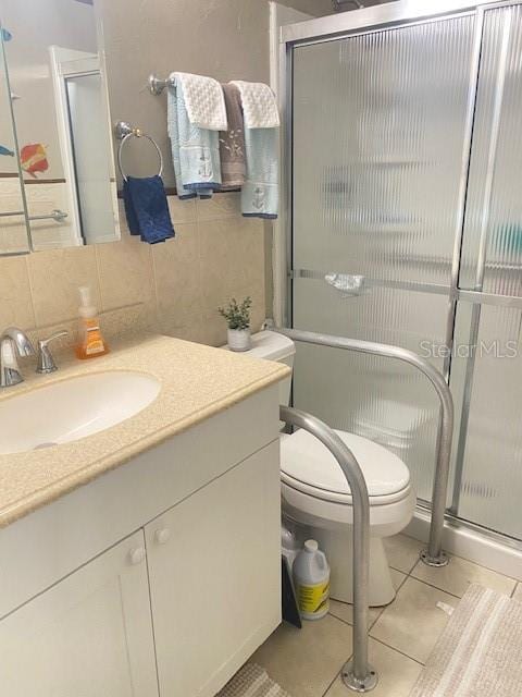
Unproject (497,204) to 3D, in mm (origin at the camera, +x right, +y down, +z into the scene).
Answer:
(691, -421, 1523)

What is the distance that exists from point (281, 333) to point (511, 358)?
0.75 metres

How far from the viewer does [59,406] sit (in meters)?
1.21

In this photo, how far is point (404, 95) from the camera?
1634 mm

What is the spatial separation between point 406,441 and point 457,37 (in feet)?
4.33

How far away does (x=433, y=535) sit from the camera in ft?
5.88

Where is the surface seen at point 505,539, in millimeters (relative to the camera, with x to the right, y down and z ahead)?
(831, 649, 1773)

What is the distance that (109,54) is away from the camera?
131cm

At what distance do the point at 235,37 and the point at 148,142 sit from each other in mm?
516

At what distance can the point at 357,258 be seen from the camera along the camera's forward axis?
188 centimetres

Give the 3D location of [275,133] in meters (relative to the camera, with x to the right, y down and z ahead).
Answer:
(0.05, -0.69, 1.68)

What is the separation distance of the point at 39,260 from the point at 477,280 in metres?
1.25

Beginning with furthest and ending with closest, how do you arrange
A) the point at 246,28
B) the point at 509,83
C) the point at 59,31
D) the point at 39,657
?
the point at 246,28 → the point at 509,83 → the point at 59,31 → the point at 39,657

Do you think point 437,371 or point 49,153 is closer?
point 49,153

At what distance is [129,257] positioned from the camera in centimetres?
146

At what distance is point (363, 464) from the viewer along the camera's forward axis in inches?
62.4

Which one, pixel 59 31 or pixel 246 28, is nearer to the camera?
pixel 59 31

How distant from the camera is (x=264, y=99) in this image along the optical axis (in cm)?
159

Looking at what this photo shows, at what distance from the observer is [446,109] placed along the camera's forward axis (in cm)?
156

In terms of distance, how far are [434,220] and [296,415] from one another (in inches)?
32.7

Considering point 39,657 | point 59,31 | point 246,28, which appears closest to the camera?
point 39,657

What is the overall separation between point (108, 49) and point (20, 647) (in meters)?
1.31

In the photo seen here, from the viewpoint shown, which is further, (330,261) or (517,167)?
(330,261)
